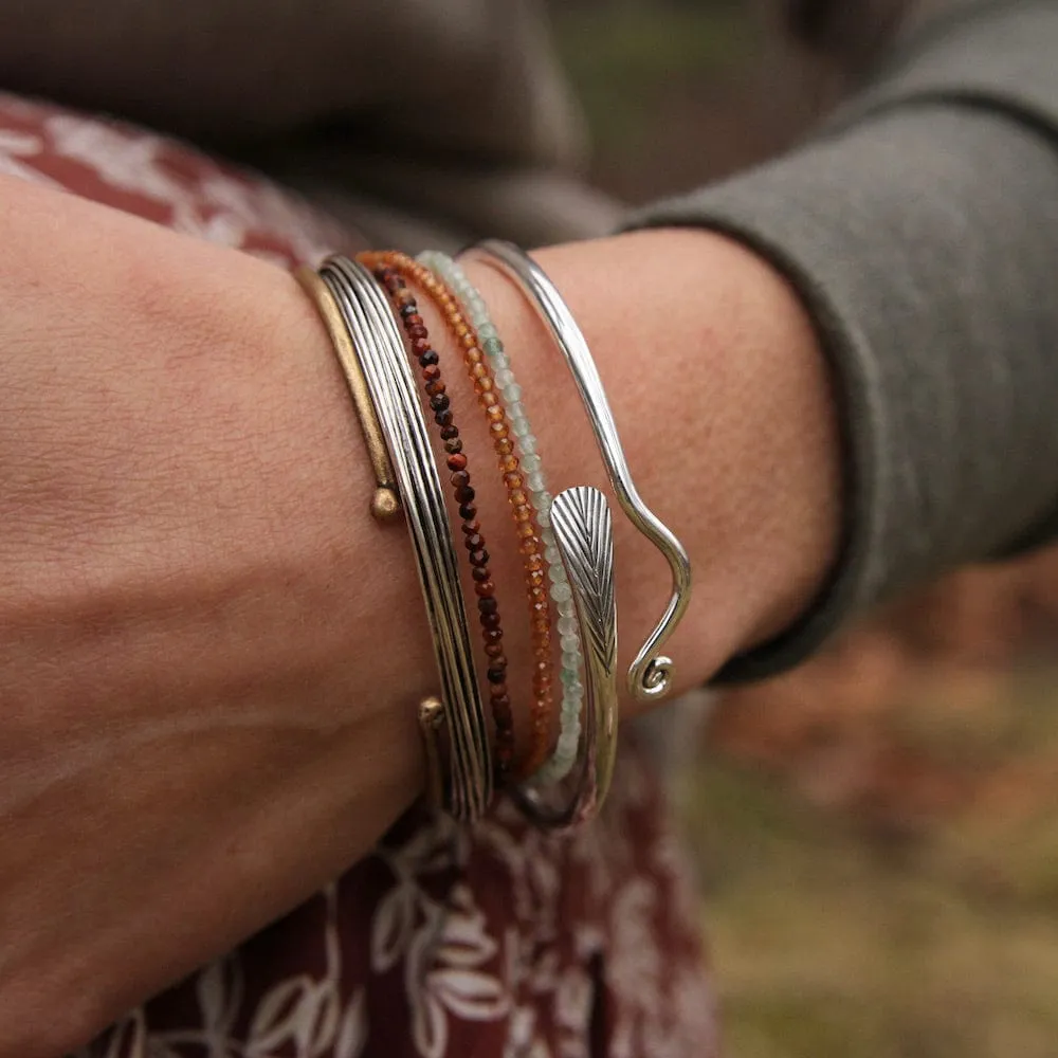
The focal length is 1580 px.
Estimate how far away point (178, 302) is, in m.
0.171
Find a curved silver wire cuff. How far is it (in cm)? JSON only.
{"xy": [425, 540], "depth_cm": 16.8}
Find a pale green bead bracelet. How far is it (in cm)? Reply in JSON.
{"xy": [542, 509], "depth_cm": 17.1}
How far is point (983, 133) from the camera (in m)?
0.214
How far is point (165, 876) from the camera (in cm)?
17.2
